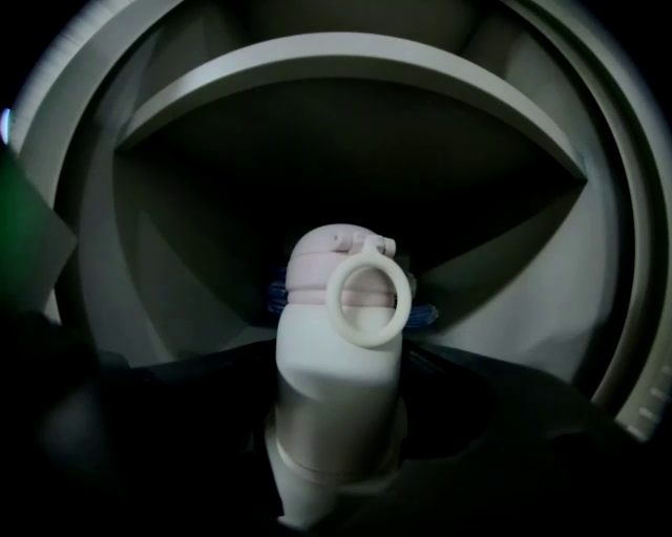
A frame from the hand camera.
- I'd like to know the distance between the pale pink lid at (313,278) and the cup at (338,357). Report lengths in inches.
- I get 1.3 in.
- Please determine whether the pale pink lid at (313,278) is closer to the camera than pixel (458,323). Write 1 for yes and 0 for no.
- 1
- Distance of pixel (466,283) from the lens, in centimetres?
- I'd estimate 18.4 cm.
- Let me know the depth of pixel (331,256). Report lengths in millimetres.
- 65 mm, roughly.
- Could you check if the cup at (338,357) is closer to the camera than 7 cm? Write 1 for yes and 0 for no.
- 1
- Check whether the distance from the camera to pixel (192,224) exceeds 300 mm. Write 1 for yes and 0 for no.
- 0
